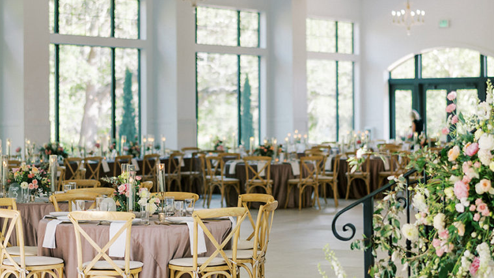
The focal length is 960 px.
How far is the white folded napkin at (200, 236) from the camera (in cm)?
731.6
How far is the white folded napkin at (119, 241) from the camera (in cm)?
709.8
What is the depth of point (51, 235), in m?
7.49
